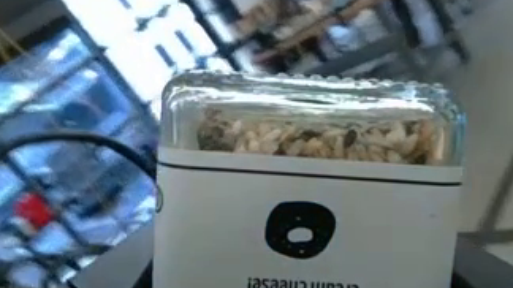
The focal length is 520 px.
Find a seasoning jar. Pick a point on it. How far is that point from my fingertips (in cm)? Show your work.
Where the fingertips would meet: pixel (288, 239), depth ≈ 10.9 cm
Seasoning jar: pixel (306, 266), depth ≈ 7.0 cm
Forward = object depth - fingertip depth = 7.0 - 10.9 = -3.9 cm
Right of the fingertips ≈ -0.1 cm
Down from the fingertips ≈ -0.3 cm
Straight-line distance = sqrt(forward^2 + right^2 + down^2) = sqrt((-3.9)^2 + (-0.1)^2 + (-0.3)^2) = 3.9 cm
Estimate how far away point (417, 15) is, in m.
3.922
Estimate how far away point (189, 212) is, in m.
0.071
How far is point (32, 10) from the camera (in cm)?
452.6
